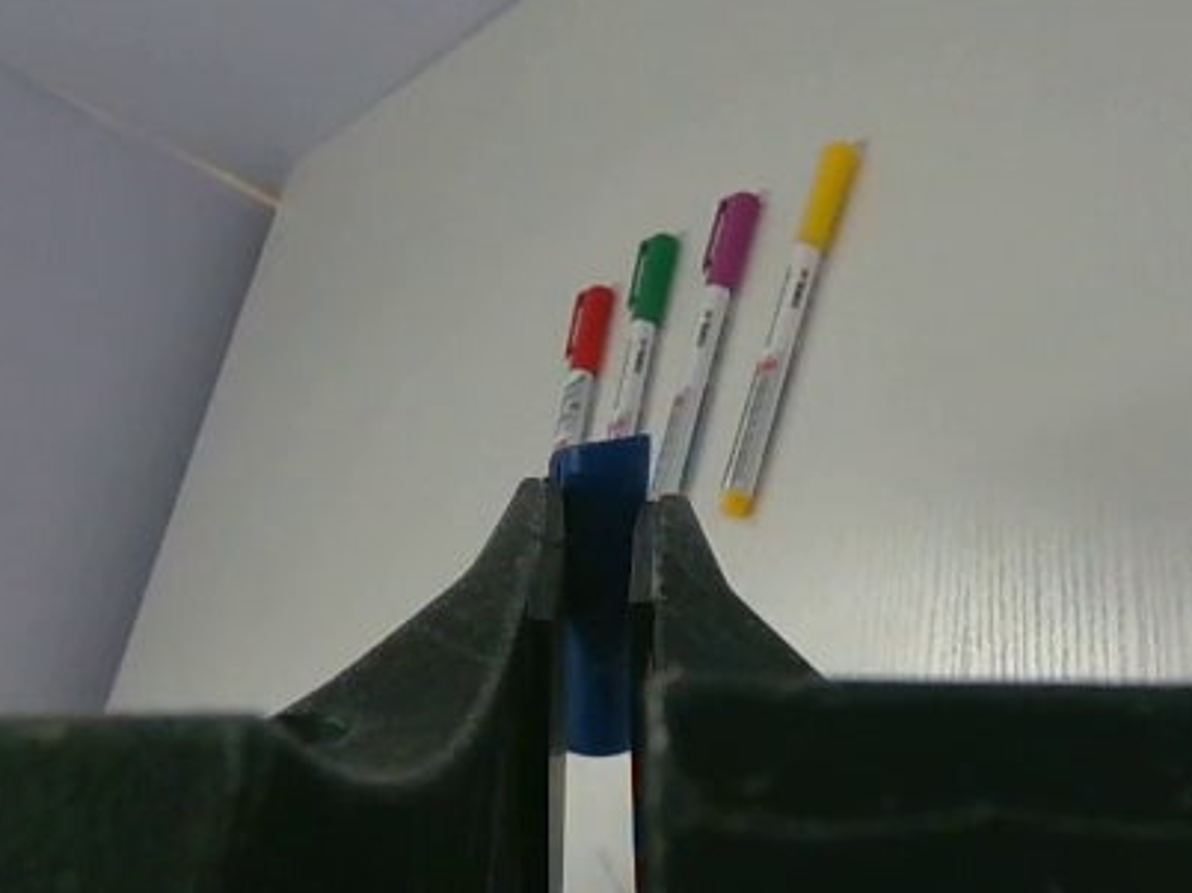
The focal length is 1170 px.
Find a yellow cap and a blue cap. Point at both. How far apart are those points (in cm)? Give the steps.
Yellow cap: pixel (837, 161), depth ≈ 42.2 cm
Blue cap: pixel (600, 479), depth ≈ 14.5 cm
Gap across the image ≈ 11.4 cm
Depth gap = 42.2 - 14.5 = 27.7 cm
Distance = √(gap across the image² + depth gap²) = √(11.4² + 27.7²) = 30.0 cm
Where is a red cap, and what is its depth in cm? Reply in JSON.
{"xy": [594, 307], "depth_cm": 49.8}
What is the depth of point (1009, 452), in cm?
32.6
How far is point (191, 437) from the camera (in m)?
0.874
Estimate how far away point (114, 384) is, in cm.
84.4
